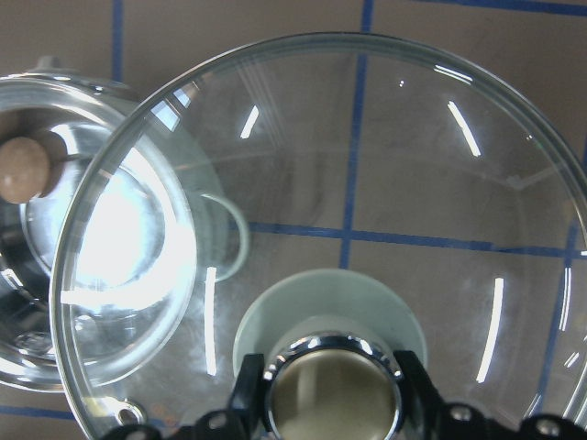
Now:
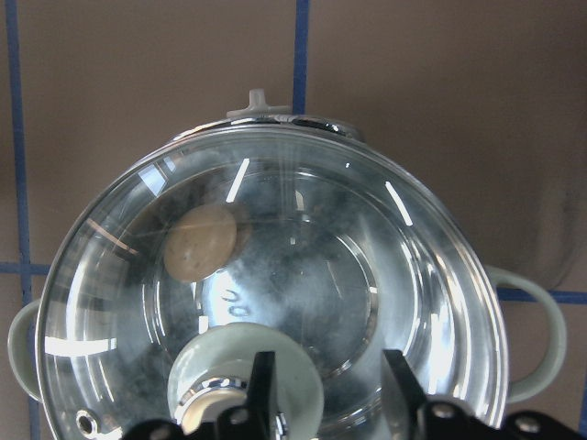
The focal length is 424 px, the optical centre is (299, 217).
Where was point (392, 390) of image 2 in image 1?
on the gripper
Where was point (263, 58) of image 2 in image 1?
[61, 30]
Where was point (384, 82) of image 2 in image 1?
[156, 57]
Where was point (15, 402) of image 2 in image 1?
out of view
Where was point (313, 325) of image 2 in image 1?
hidden
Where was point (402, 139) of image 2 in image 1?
hidden
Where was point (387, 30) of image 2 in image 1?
[157, 16]
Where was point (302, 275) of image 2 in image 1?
hidden
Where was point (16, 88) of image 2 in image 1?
out of view
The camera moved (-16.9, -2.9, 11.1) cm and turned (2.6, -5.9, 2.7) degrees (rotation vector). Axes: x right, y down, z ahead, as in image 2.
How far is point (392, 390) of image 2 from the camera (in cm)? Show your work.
In image 1: it moves with the camera, so can't triangulate
Depth by eye ≈ 13.9 cm
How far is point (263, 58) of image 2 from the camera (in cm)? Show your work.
In image 1: (61, 30)
Lens distortion: small
Without the rotation = (61, 30) rotated by (-2.6, 5.9, -2.7) degrees = (112, 71)
Parallax in x = 112 - 263 = -151 px
Pixels from centre = 112 - 299 = -187 px
Depth = (focal length · move right - pixels from centre · move ahead) / parallax = (424 · (-16.9) - (-187) · 11.1) / (-151) = (-7165.6 - (-2075.7)) / (-151) = -5089.9 / (-151) = 33.7 cm
